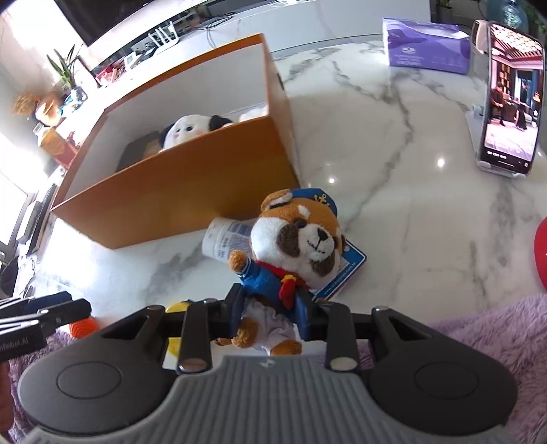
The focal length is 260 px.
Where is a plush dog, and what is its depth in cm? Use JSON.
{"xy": [297, 238], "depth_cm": 14.3}
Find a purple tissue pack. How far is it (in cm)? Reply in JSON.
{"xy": [439, 46], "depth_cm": 26.0}
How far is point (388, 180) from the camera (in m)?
0.244
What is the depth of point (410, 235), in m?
0.210
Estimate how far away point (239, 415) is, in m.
0.041
